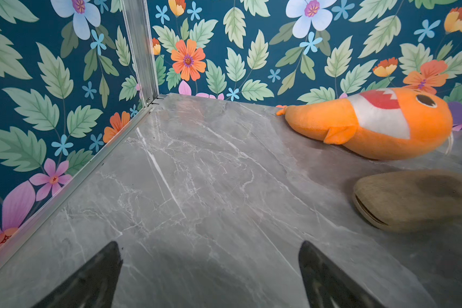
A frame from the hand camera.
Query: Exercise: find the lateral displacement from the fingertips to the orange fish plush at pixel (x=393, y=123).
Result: Roughly 239 millimetres to the right for the orange fish plush.
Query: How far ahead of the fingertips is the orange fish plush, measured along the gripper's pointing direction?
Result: Something like 162 millimetres.
